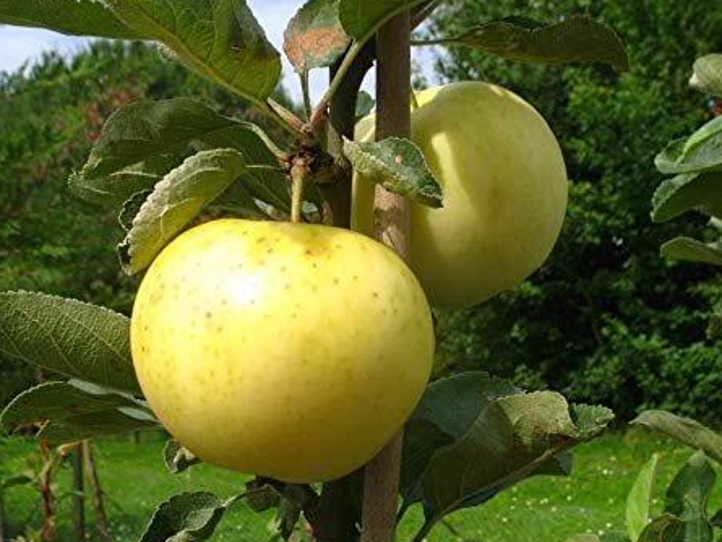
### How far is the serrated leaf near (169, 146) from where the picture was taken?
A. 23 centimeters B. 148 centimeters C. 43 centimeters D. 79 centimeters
C

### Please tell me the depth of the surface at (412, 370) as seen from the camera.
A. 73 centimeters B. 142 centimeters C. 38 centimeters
C

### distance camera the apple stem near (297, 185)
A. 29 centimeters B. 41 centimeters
B

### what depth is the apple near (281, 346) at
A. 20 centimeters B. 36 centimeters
B

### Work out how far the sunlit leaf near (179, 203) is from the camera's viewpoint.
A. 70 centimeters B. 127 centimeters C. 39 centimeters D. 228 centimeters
C

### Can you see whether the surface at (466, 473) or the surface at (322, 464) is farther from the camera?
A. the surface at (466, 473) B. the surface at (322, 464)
A

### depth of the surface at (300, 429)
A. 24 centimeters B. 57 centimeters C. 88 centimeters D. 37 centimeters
D

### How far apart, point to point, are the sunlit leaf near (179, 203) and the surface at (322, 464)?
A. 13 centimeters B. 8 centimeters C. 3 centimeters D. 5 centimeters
B

